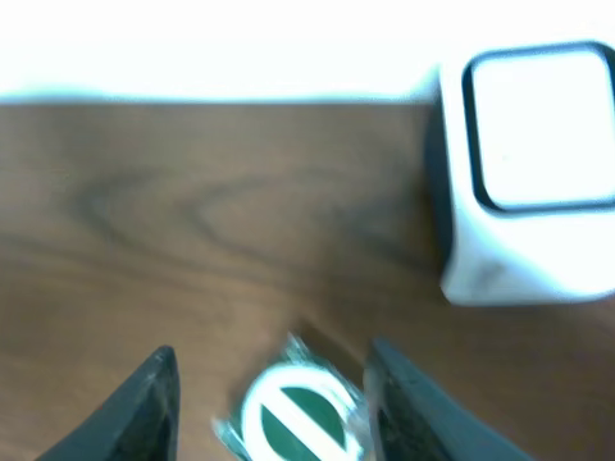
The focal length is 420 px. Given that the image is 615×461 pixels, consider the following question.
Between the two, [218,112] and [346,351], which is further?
[218,112]

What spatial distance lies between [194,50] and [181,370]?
221 millimetres

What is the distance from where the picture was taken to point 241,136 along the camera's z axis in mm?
310

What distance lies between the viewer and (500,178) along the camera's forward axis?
20.2 centimetres

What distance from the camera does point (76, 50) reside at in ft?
0.968

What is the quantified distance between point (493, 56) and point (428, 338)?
0.491 feet

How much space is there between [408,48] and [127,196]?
8.66 inches

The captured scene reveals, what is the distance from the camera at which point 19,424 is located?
22.5 centimetres

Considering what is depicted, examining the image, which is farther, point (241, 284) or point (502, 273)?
point (241, 284)

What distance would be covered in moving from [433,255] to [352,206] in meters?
0.059

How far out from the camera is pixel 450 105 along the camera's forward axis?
208 mm

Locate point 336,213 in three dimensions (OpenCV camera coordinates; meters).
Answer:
(0.018, -0.011, 0.278)

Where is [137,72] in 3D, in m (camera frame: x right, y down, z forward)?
(-0.134, -0.125, 0.313)

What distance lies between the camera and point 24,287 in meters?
0.262

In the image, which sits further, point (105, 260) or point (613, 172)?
point (105, 260)

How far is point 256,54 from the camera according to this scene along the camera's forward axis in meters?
0.294

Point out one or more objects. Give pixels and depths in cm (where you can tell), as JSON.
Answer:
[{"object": "small clear packet", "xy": [297, 412]}, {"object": "white scanner", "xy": [543, 167], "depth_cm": 20.2}]

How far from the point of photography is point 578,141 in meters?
0.203
